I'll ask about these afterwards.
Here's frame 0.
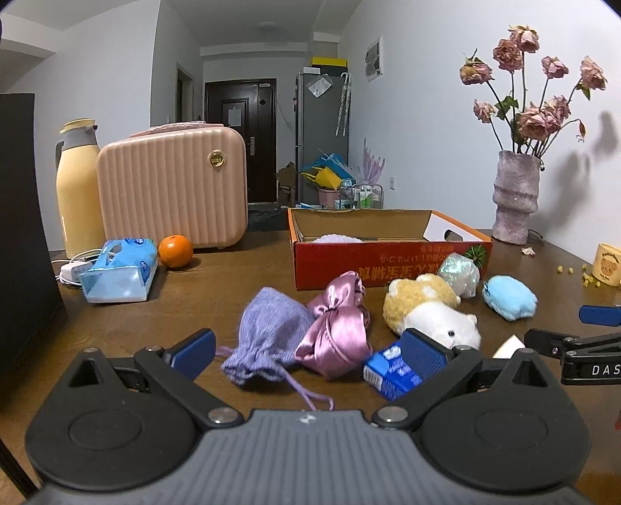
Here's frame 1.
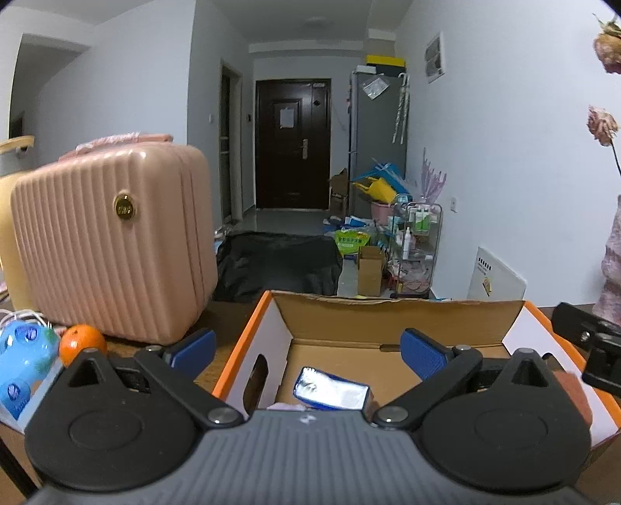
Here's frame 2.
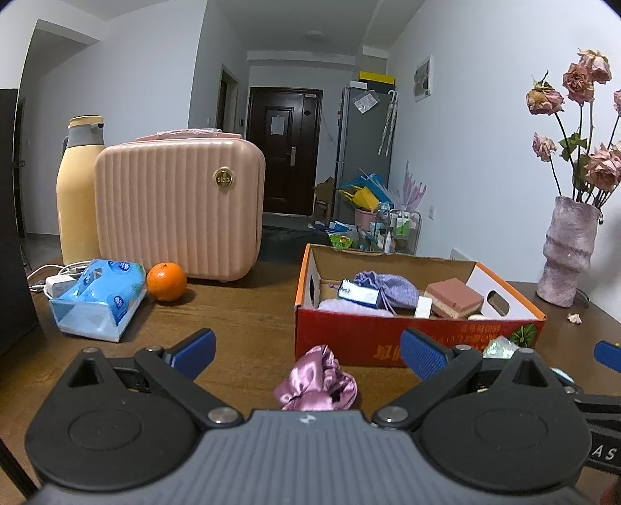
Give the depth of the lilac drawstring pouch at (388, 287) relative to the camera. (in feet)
1.4ft.
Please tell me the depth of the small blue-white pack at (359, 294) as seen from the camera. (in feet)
1.2ft.
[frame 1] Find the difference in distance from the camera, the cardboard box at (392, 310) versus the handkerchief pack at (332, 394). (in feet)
0.4ft.
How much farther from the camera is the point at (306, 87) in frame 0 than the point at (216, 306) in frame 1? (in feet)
7.3ft.
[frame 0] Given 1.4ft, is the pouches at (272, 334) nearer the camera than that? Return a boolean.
True
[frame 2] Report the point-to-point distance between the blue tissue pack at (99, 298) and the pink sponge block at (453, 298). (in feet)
1.6ft.
